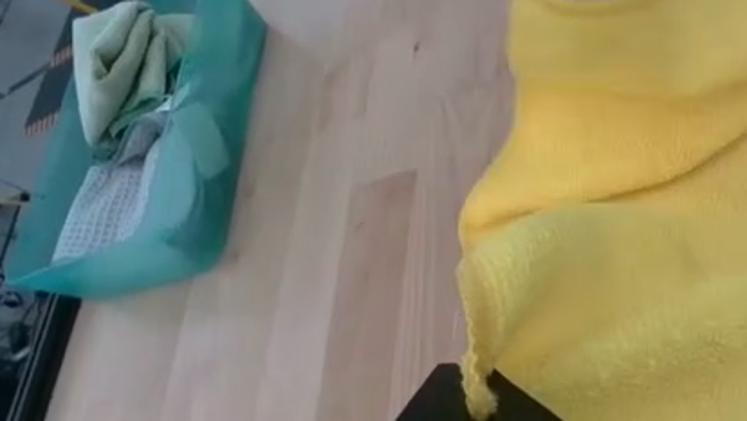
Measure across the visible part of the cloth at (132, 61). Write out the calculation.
Actual span ≈ 8.6 cm
Endpoints: (132, 2), (132, 118)
Span in pixels = 118 − 2 = 116 px
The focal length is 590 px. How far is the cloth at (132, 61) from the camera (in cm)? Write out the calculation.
Depth = focal length × actual span ÷ span in pixels = 590 × 8.6 ÷ 116 = 43.7 cm
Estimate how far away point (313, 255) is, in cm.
36.1
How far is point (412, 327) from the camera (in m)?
0.299
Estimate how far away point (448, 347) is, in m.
0.283
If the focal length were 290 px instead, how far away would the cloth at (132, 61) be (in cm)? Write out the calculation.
Depth = focal length × actual span ÷ span in pixels = 290 × 8.6 ÷ 116 = 21.5 cm
